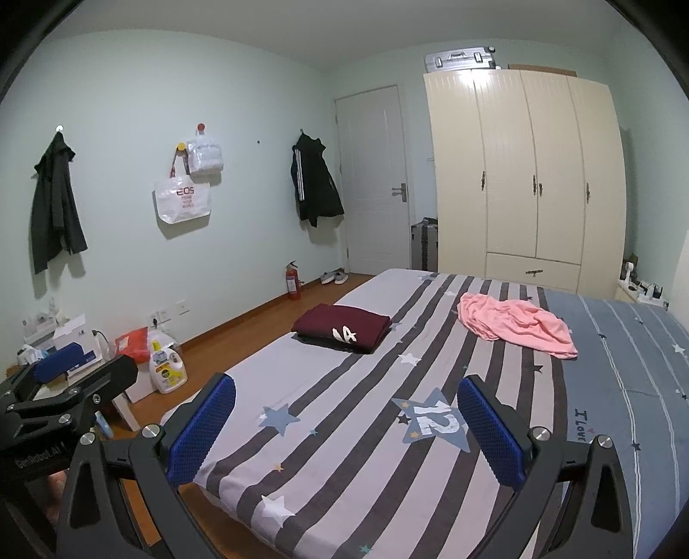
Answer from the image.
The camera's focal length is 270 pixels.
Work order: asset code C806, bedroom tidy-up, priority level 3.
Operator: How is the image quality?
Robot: Fairly clear, with wide-angle distortion
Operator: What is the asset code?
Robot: The asset code is C806.
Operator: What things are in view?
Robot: A bed with folded and crumpled cloth items, a wardrobe, a door, hanging dark clothes and bags, a fire extinguisher, shoes, and gripper jaws.
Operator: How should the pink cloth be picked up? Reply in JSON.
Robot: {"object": "pink cloth", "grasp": "pinch a raised fold", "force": "gentle", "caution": "avoid gripping the bedding"}
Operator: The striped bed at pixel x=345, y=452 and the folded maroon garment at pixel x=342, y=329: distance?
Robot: 0.43 m.
